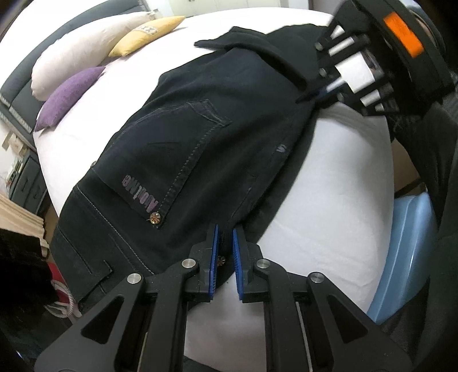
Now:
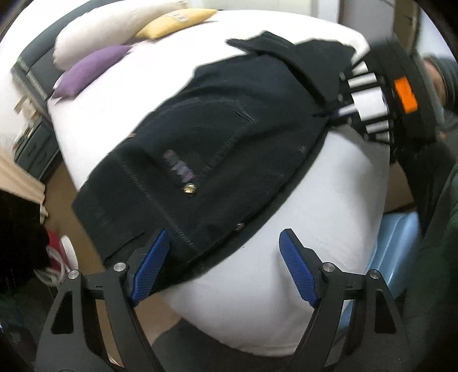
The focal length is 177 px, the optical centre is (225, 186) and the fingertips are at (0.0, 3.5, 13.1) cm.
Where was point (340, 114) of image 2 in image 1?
[328, 92]
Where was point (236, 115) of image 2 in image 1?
[202, 119]
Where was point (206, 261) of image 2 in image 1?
[190, 301]
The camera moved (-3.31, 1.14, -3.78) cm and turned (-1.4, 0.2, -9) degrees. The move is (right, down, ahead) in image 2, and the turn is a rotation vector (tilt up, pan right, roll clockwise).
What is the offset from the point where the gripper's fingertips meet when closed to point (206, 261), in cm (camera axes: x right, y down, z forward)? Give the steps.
In image 1: (190, 301)
Lens distortion: too large to triangulate
Depth ≈ 15.7 cm
Right of the camera ≈ -1.7 cm
Down from the camera ≈ 7.2 cm
From the fingertips = (right, down, depth) − fingertips = (-1.7, 7.2, 15.7) − (0.0, 3.5, 13.1) = (-1.7, 3.7, 2.6) cm
Between the fingers? no
